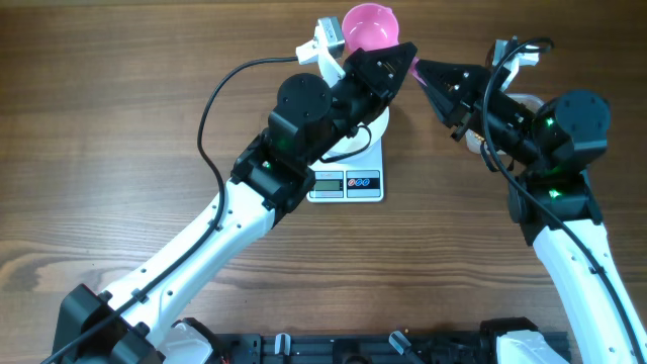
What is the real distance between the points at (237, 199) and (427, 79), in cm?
27.9
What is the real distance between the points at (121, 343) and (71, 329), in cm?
5.3
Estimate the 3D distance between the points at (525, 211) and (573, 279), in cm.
9.0
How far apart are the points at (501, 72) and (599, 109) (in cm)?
11.3
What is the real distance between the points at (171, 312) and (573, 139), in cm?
42.5
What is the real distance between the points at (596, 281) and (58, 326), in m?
0.513
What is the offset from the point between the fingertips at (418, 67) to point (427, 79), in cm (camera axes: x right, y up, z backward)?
0.8, -2.0, 1.8
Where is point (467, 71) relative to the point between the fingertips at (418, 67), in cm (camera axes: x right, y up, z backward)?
5.5, -1.2, 2.8
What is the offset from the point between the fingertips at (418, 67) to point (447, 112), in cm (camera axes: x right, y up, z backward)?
3.5, -6.0, 0.9
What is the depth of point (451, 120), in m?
0.578
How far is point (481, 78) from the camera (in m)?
0.557
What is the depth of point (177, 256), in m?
0.443
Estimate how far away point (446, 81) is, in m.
0.601
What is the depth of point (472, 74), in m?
0.561
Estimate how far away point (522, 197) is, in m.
0.530
